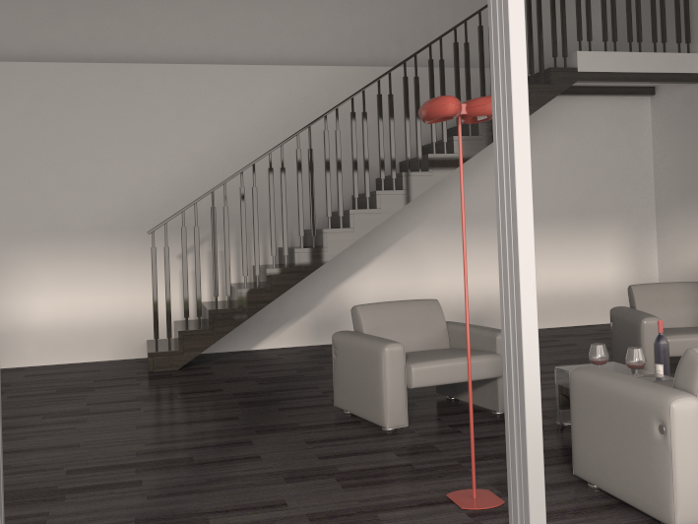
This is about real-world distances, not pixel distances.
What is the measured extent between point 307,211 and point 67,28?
3.40 m

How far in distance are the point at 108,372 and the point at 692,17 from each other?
23.5 ft

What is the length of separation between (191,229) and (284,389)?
2795 mm

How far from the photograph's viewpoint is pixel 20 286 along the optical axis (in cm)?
871

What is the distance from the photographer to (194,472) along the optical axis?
4.63 meters

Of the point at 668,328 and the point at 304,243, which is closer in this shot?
the point at 668,328

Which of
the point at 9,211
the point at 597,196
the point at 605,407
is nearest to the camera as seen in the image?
the point at 605,407

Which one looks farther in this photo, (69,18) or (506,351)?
(69,18)

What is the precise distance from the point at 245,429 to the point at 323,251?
308 cm

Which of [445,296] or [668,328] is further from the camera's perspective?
[445,296]

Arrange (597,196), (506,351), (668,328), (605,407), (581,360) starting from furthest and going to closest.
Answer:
(597,196) > (581,360) > (668,328) > (605,407) > (506,351)

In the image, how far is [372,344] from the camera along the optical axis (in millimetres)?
5377

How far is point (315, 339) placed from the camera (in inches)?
370

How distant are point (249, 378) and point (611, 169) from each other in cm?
523

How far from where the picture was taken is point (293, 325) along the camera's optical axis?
9.35m

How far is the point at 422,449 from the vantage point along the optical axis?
16.0 ft

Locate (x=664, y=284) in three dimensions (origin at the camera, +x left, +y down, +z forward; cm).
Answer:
(-245, 17, 673)

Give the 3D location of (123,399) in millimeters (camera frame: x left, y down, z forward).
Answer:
(1710, 1038, 6773)

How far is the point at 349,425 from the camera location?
553 cm

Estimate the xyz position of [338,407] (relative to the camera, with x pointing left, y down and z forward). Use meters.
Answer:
(0.07, 0.97, 5.93)

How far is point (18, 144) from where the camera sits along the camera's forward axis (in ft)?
28.4

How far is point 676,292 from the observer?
667 centimetres

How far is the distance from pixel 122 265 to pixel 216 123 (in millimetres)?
1736
